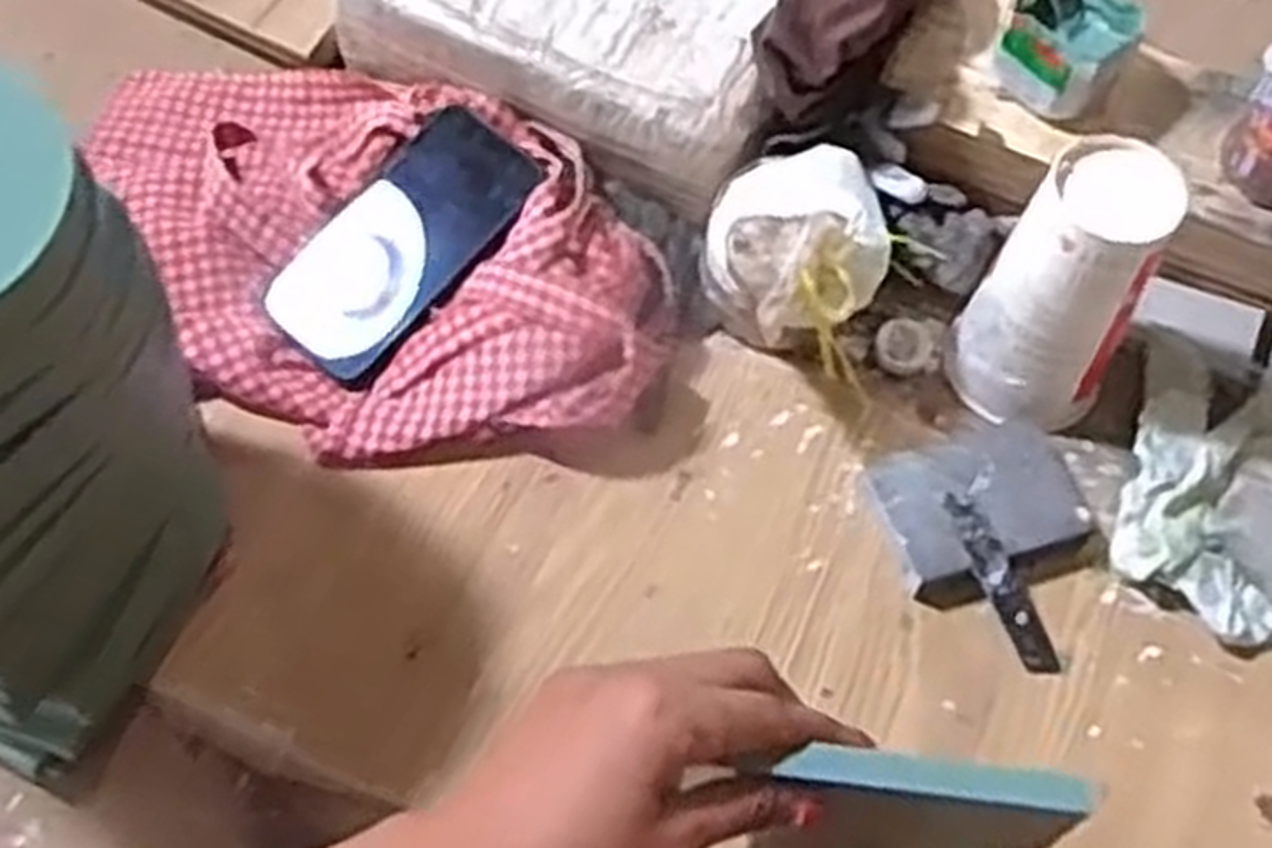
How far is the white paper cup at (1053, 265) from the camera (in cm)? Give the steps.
Edges: (1135, 139), (997, 422)
Physical size: about 16.1 cm
Size in the image = sqrt((1135 - 997)^2 + (422 - 139)^2) = 315 px
Focal length: about 1410 px
Depth = focal length * physical size / size in the image = 1410 * 16.1 / 315 = 72.1 cm
